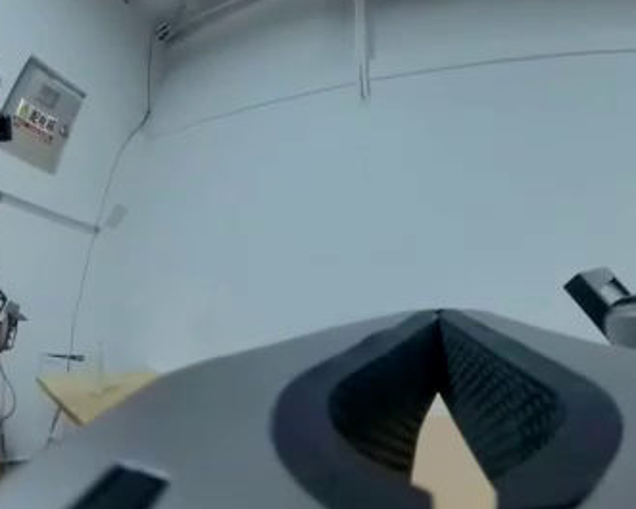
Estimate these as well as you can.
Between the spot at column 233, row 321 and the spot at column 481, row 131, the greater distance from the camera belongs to the spot at column 233, row 321.
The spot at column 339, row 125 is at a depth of 1144 mm.
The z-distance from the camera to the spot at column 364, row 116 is 1092 mm.
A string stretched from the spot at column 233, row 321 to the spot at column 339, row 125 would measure 912 mm.
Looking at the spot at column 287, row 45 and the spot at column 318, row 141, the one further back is the spot at column 287, row 45.
